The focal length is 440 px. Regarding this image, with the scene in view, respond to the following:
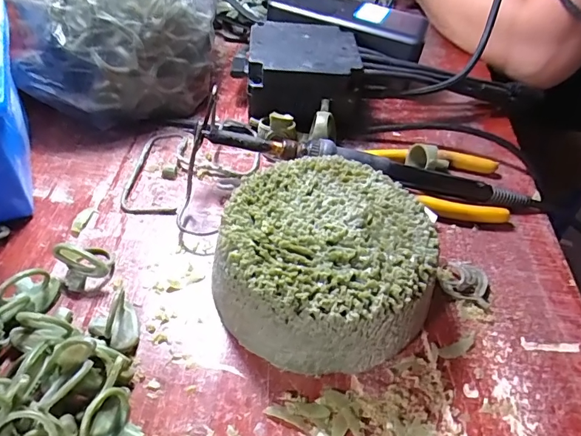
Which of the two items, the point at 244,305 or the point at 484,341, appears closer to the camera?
the point at 244,305

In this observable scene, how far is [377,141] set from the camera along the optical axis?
12.89 inches

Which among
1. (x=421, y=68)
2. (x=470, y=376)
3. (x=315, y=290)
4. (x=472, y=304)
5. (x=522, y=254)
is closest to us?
(x=315, y=290)

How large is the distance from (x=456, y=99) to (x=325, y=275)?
0.827 feet

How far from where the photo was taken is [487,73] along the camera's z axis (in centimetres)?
42.2

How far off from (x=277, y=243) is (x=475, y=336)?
0.364ft

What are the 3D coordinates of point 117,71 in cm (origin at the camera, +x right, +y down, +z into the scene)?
(-10.7, -9.1, 27.5)

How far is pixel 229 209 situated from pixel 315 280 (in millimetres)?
56

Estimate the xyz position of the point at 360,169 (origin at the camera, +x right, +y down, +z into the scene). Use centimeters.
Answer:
(3.7, -2.6, 23.7)

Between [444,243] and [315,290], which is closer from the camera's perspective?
[315,290]

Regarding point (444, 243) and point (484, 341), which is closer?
point (484, 341)

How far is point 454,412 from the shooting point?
0.19m

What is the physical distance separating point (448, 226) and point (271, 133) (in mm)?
128

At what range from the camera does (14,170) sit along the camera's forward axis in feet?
0.74

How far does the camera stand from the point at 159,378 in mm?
193

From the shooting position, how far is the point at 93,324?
0.20 metres

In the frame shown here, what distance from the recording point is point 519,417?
19.3 cm

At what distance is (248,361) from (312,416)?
0.04 m

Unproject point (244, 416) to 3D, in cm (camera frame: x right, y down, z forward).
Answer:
(-1.9, 8.3, 18.4)

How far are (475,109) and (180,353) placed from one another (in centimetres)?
30.4

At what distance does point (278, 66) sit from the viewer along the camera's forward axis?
292 millimetres

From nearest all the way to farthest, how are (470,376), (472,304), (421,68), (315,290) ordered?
(315,290) → (470,376) → (472,304) → (421,68)

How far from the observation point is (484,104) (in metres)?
0.36
